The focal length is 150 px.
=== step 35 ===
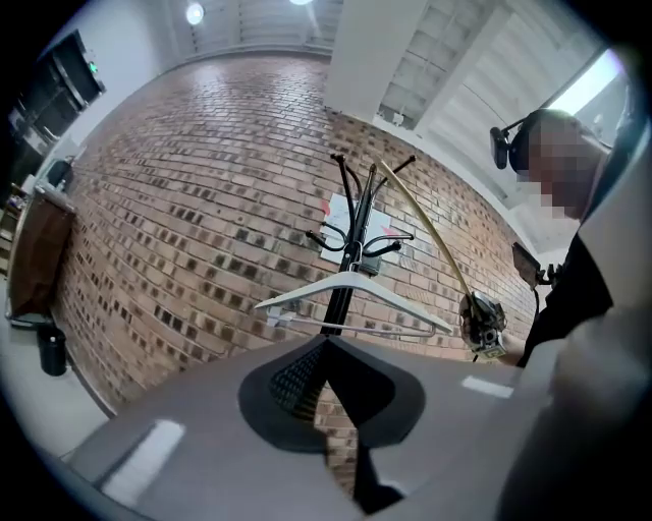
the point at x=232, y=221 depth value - 565 millimetres.
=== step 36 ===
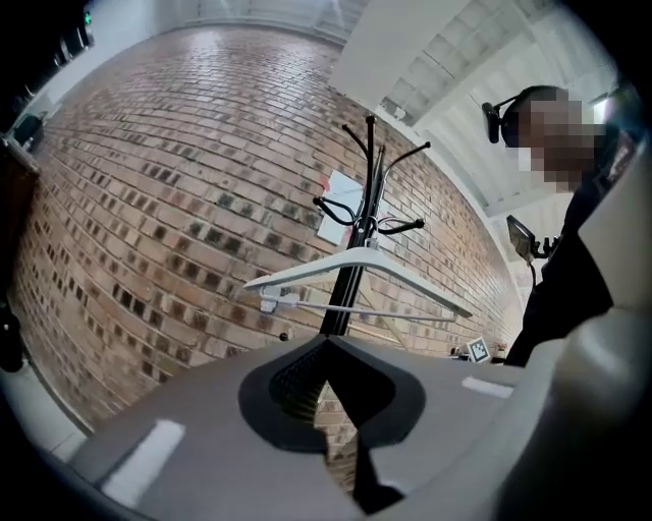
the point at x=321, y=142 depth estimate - 603 millimetres.
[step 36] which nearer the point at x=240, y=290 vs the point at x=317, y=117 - The point at x=240, y=290.
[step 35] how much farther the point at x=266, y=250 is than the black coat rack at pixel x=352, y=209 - 183 millimetres.
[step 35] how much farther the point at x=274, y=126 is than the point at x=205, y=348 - 310 millimetres.
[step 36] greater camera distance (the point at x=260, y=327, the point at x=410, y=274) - The point at x=260, y=327.
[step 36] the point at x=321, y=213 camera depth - 537 millimetres.
